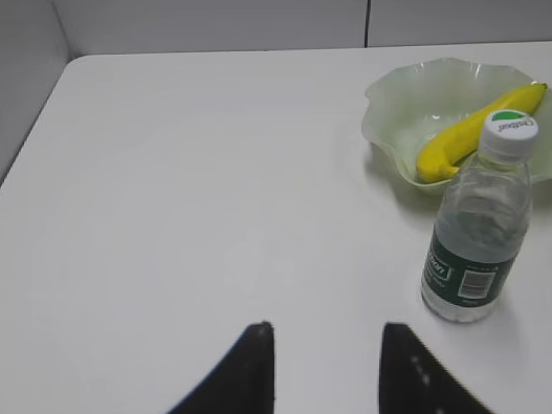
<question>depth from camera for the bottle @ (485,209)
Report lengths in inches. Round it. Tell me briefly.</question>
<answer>Relative to the camera, the bottle @ (485,209) sits at a depth of 13 inches.</answer>
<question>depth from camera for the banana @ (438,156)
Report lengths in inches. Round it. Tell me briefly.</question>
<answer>Relative to the camera, the banana @ (438,156) sits at a depth of 19 inches.</answer>
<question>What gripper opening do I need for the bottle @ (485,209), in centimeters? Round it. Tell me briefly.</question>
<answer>The width of the bottle @ (485,209) is 5 centimeters.</answer>
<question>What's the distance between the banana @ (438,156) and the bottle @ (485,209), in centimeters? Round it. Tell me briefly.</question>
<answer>The actual distance between the banana @ (438,156) and the bottle @ (485,209) is close to 16 centimeters.</answer>
